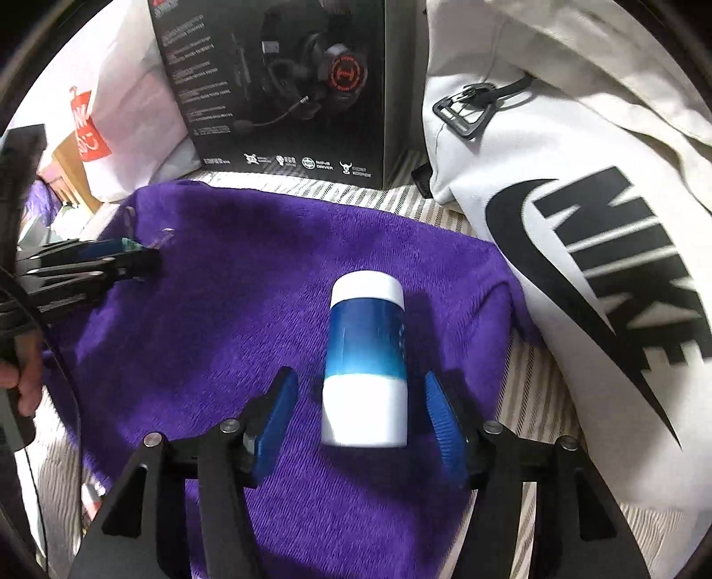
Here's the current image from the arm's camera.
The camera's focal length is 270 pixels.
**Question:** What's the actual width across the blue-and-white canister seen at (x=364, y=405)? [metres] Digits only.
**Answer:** 0.032

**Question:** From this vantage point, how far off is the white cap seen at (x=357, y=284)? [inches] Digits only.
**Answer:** 4.8

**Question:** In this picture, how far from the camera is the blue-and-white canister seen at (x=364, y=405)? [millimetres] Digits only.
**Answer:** 96

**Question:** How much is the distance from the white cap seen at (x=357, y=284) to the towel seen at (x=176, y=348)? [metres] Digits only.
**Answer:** 0.124

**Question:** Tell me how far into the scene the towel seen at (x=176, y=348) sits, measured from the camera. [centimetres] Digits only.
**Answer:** 14.4

